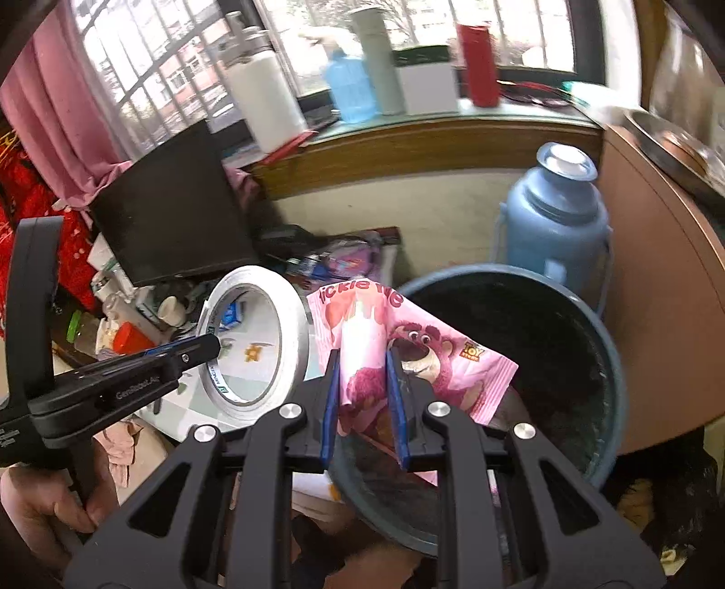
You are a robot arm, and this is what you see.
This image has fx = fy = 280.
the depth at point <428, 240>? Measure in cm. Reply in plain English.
Measured from the camera, point <428, 240> is 56.8cm away.
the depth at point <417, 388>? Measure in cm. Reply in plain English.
Measured from the camera, point <417, 388> is 9.0cm away.
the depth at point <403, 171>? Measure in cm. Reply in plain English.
Measured from the camera, point <403, 171> is 43.6cm away.
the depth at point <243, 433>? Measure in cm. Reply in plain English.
Measured from the camera, point <243, 433> is 7.0cm away.
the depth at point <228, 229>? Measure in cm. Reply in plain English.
Measured from the camera, point <228, 229> is 47.6cm away.
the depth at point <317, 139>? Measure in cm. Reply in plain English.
Measured from the camera, point <317, 139> is 42.8cm away.
